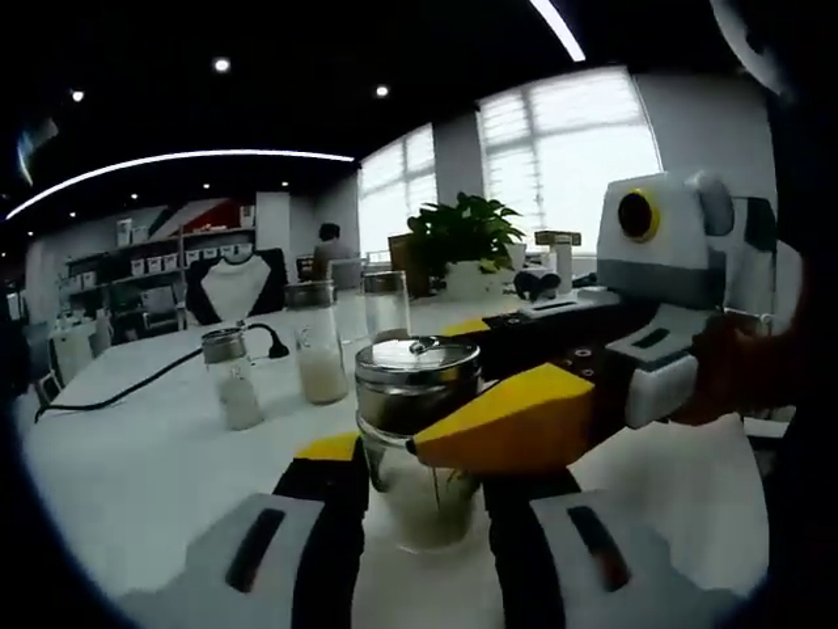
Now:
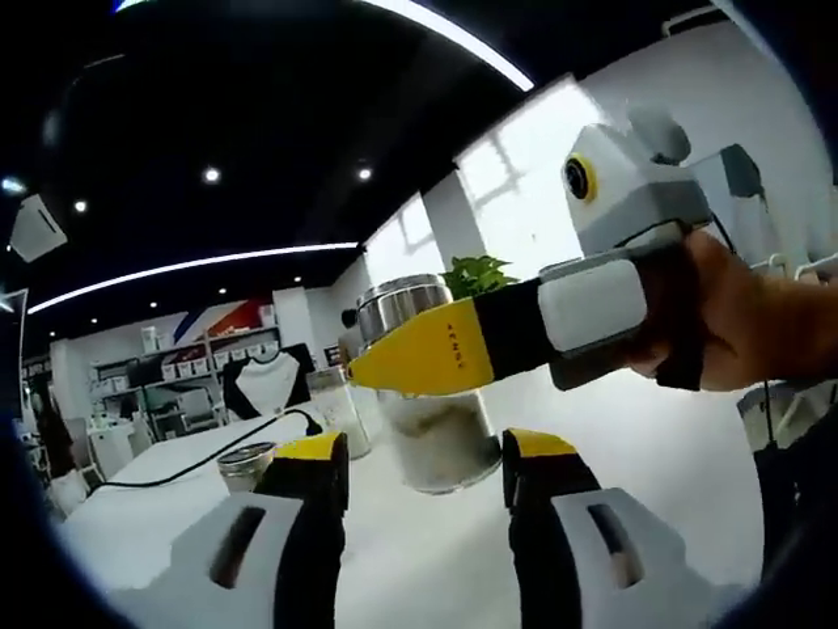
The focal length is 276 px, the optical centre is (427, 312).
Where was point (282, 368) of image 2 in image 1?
[252, 272]
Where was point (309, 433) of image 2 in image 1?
[273, 354]
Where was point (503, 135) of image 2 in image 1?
[535, 93]
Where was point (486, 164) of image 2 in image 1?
[508, 115]
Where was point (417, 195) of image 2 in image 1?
[427, 126]
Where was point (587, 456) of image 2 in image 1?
hidden
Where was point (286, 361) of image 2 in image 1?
[257, 265]
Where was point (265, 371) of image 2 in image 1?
[234, 273]
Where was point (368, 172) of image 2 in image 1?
[385, 89]
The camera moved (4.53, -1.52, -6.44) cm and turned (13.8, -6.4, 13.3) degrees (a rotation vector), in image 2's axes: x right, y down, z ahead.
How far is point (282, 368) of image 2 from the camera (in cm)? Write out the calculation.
In image 1: (252, 272)
Lens distortion: too large to triangulate
Depth ≈ 106.7 cm
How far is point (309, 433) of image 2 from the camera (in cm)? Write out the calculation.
In image 1: (273, 354)
Lens distortion: too large to triangulate
Depth ≈ 44.5 cm
